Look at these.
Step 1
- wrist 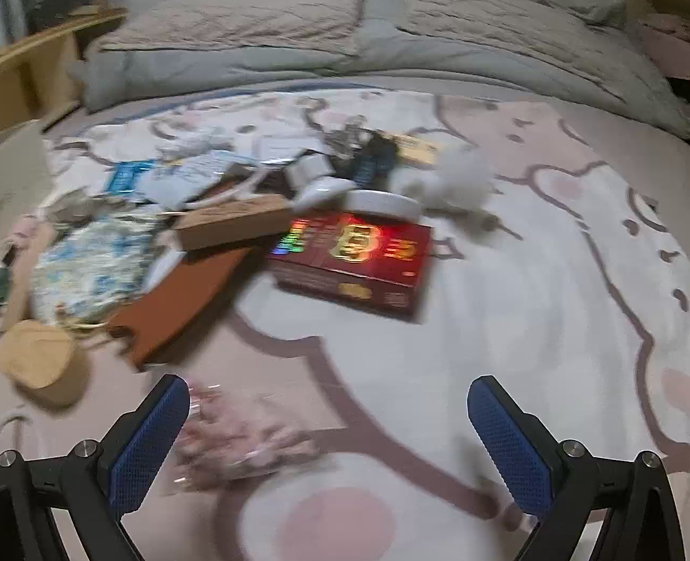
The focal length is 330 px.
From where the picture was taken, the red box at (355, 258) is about 0.179 m away.
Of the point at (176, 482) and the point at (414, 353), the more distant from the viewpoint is the point at (414, 353).
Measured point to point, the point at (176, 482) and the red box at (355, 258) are 0.145 m apart.
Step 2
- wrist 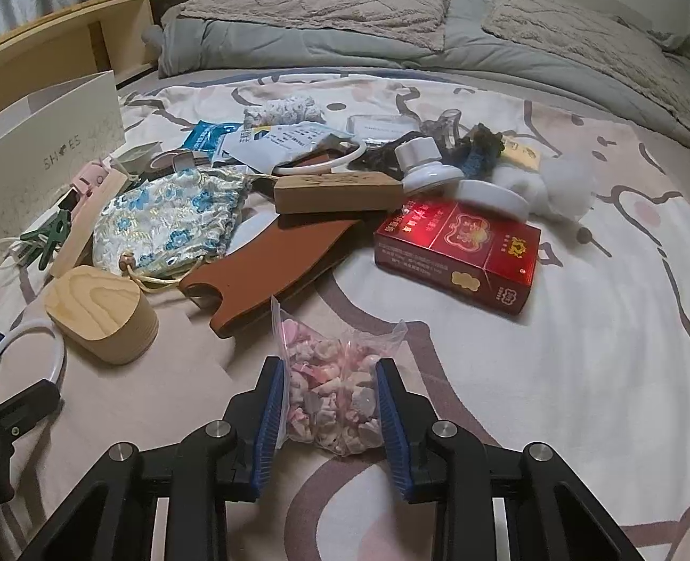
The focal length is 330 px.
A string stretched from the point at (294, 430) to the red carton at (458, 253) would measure 0.113 m.
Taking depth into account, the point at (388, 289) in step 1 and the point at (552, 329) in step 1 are 0.103 m apart.
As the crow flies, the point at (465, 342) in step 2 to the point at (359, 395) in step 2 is 0.061 m.
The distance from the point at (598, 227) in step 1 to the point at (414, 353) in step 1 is 0.227 m.
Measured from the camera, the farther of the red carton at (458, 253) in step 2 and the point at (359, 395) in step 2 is the red carton at (458, 253) in step 2.
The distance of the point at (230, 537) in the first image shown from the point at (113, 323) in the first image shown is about 0.124 m.
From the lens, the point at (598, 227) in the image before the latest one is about 0.233 m away.
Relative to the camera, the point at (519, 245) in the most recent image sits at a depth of 0.160 m.
